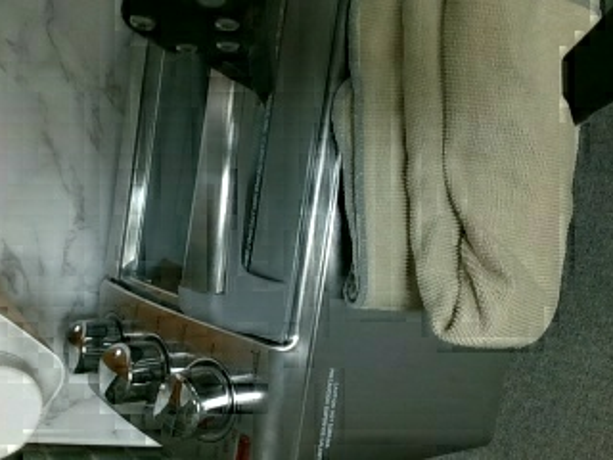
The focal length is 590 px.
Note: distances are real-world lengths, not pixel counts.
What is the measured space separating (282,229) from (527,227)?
0.115 meters

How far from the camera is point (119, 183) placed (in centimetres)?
40.7

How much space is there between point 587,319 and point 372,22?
335 millimetres

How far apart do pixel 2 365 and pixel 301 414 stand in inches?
5.62

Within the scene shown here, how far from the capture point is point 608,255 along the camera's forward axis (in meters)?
0.493

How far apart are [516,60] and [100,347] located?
283 mm

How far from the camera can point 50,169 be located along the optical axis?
412 millimetres

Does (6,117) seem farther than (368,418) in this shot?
Yes

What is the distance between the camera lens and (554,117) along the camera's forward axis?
0.910 feet

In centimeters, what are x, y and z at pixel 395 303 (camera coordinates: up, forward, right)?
(-3.8, 30.3, 4.6)

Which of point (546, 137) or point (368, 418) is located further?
point (368, 418)

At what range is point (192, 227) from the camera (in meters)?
0.252

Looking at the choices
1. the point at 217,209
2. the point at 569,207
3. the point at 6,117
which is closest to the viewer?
the point at 217,209

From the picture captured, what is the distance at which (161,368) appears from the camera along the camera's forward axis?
0.333 m

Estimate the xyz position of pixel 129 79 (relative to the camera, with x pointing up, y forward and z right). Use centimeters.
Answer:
(11.1, 43.4, -13.1)

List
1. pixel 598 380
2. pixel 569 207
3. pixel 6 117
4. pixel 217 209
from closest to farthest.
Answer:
pixel 217 209 → pixel 569 207 → pixel 6 117 → pixel 598 380

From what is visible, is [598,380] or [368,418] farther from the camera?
[598,380]

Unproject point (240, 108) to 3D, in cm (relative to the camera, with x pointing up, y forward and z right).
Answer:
(5.0, 24.2, -2.7)

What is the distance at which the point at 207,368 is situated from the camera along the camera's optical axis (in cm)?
31.5

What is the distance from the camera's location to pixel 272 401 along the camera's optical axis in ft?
0.980

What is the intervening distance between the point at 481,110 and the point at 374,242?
0.078 m

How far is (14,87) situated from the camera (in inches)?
15.39

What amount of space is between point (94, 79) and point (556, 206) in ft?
1.041
